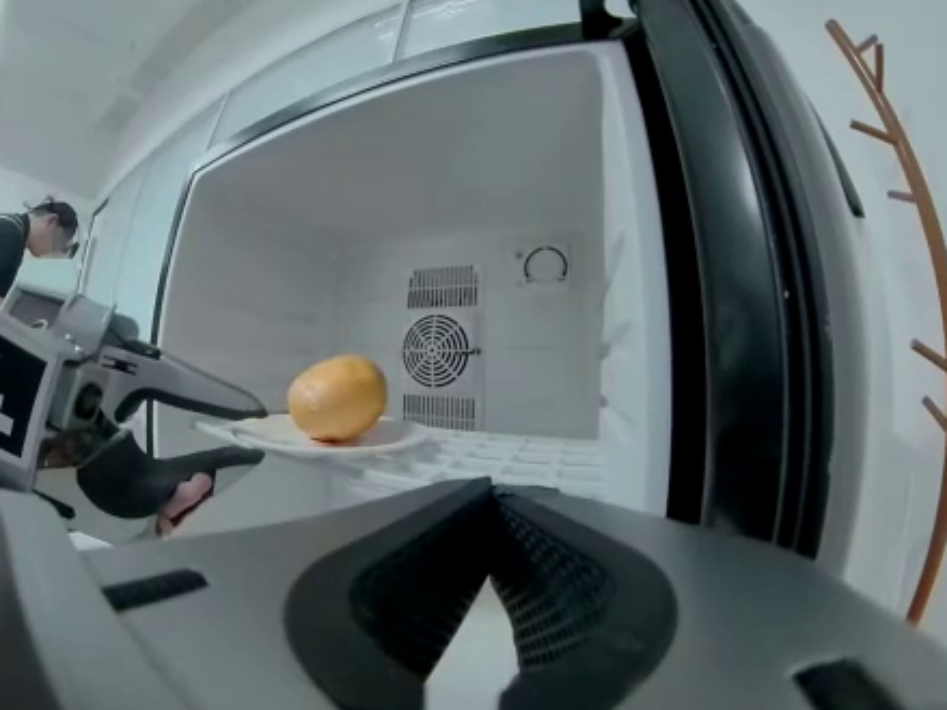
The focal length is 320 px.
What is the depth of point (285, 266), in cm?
33.1
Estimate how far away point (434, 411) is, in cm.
34.1
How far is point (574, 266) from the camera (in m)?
0.32
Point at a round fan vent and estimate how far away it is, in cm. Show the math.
Pixel: (436, 350)
Opposite edges: (411, 374), (460, 326)
Apparent span = sqrt((460 - 411)^2 + (374 - 326)^2) = 69 px
True span ≈ 7.8 cm
Distance from the camera = focal length * true span / apparent span = 320 * 7.8 / 69 = 36.2 cm
